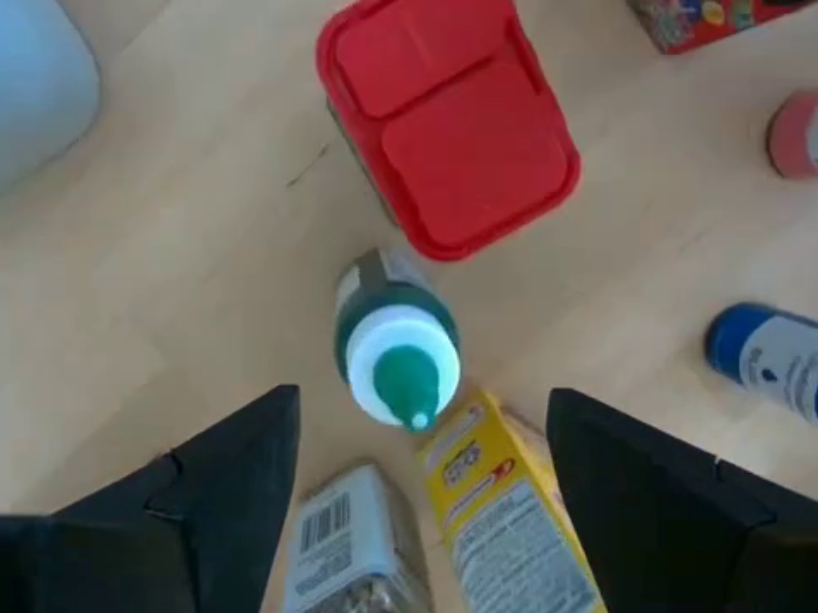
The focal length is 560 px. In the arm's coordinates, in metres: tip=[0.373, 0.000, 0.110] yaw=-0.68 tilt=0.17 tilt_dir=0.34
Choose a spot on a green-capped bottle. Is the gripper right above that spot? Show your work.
Green-capped bottle: pixel (401, 357)
Spot straight below the gripper: (412, 388)
Error right in the picture ≈ -0.002 m
Error up in the picture ≈ 0.005 m
Picture right, in the arm's axes = (cos(yaw), sin(yaw)) = (cos(-0.68), sin(-0.68)) = (0.778, -0.629)
Picture up, in the arm's axes = (-sin(yaw), cos(yaw)) = (0.629, 0.778)
Move = error right × picture right + error up × picture up = -0.002 × (0.778, -0.629) + 0.005 × (0.629, 0.778) = (0.002, 0.005) m
Target = tip + move = (0.373, 0.000) + (0.002, 0.005) = (0.375, 0.005) m
Distance to move = √(0.002² + 0.005²) = 0.005 m
Lined up (within 0.02 m)? 0.005 < 0.02, so yes
